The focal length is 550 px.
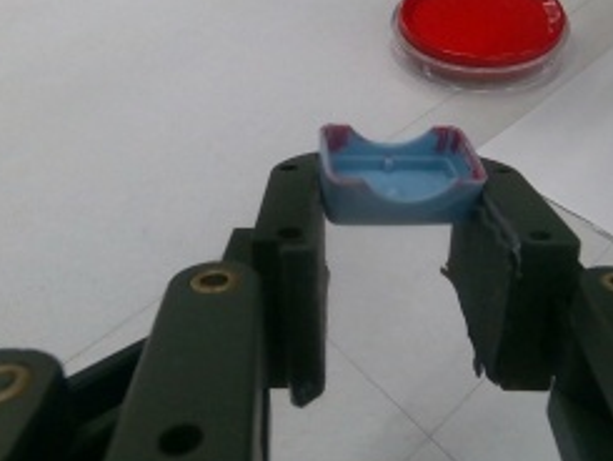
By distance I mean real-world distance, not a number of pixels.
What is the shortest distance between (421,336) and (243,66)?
0.162 metres

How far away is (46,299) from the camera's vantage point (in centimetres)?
18.9

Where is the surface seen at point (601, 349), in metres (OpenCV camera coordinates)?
(0.037, 0.015, 0.064)

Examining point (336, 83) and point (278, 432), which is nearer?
point (278, 432)

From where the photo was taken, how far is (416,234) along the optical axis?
190 millimetres

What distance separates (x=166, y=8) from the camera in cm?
30.5

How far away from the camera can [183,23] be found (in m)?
0.294

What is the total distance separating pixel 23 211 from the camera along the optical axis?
0.712 feet

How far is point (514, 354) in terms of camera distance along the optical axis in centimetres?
8.4

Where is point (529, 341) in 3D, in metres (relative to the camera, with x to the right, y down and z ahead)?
(0.035, 0.018, 0.083)

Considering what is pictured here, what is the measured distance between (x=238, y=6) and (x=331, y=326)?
20.4 cm

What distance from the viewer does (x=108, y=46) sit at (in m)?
0.286

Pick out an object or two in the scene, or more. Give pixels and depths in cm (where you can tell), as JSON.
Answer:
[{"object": "dish", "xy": [479, 18], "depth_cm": 24.9}, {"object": "small blue cap", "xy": [399, 176]}]

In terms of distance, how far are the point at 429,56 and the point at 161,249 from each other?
0.138 meters

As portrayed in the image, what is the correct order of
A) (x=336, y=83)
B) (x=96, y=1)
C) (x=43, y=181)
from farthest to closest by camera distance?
(x=96, y=1) > (x=336, y=83) > (x=43, y=181)

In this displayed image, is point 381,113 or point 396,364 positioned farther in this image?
point 381,113

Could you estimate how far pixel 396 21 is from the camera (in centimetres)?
24.9
